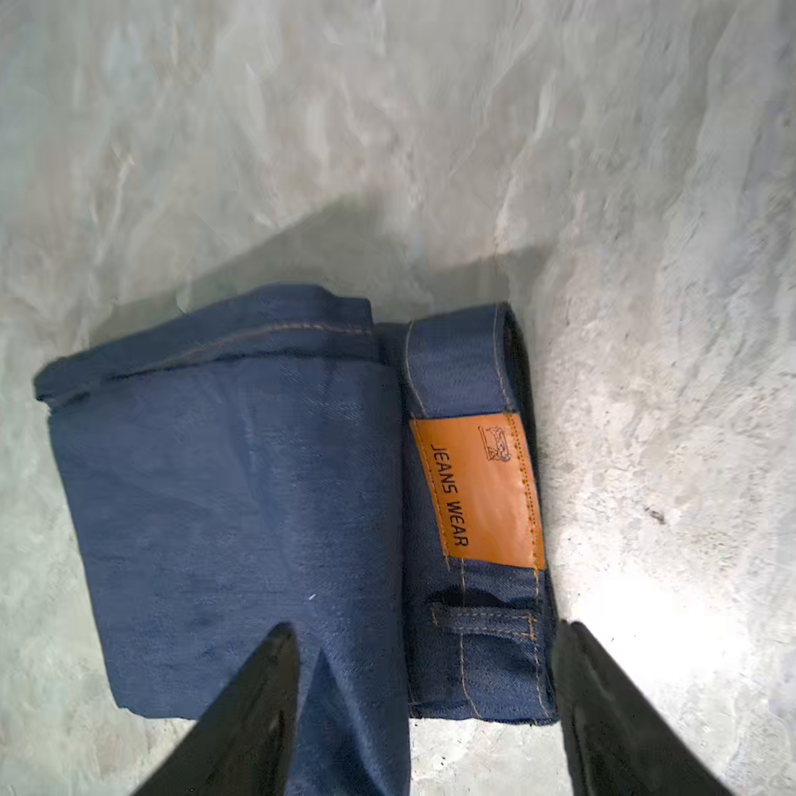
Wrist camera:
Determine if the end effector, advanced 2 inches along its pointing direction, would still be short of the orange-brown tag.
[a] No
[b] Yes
[b]
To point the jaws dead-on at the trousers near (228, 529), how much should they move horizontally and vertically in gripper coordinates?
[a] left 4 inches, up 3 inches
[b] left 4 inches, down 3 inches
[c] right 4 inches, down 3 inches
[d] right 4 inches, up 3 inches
[b]
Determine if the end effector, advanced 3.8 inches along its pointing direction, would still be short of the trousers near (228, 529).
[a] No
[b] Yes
[b]
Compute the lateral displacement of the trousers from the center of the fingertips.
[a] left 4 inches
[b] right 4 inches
[a]
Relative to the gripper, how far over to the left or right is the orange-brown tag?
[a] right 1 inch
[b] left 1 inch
[a]
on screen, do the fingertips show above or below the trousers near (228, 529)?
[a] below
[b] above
[a]
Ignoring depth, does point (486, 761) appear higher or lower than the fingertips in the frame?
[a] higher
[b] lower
[b]
